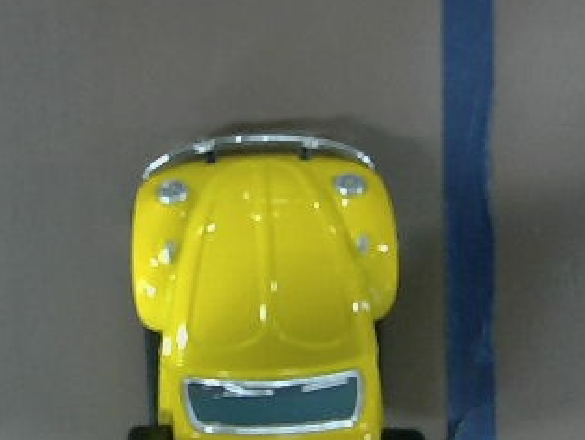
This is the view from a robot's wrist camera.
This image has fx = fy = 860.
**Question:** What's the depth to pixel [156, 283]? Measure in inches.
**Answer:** Roughly 5.9 inches.

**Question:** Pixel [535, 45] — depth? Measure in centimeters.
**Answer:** Somewhere near 16.9 centimeters.

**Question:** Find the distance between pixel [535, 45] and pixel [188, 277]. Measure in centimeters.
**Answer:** Somewhere around 8.0 centimeters.

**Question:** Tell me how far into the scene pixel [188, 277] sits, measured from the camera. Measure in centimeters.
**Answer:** Pixel [188, 277] sits about 14.7 centimeters away.

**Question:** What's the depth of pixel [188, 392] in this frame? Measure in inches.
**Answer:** Depth: 5.7 inches.

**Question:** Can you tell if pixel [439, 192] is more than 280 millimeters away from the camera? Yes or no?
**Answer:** no

